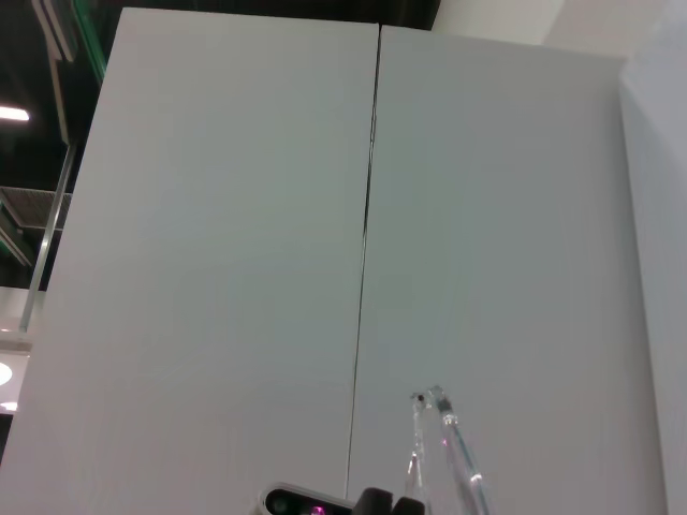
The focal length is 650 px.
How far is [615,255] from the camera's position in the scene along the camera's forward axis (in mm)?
827

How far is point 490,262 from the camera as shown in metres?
0.813

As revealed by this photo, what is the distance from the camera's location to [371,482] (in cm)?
72.5

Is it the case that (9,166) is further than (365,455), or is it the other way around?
(9,166)

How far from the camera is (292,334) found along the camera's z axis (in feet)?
2.532

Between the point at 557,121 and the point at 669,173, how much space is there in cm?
16.6

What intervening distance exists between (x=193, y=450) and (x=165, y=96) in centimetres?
45.4

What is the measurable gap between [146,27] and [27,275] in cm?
403.6

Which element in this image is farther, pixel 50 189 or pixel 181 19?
pixel 50 189

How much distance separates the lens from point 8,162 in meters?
4.107

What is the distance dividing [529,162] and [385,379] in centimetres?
34.5

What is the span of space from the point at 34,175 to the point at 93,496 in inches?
158.38

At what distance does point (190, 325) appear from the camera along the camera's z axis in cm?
76.9

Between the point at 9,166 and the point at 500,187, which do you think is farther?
the point at 9,166

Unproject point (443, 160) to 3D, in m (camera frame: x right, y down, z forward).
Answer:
(0.122, -0.130, 0.850)

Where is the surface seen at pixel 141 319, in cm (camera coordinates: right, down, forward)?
(-24.7, 7.1, 76.9)

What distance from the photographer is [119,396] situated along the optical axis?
2.426 ft

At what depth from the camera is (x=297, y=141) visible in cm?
84.8

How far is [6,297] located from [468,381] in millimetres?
4192

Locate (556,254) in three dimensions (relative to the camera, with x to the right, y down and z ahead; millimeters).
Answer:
(259, -6, 823)

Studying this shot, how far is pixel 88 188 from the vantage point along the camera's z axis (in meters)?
0.821
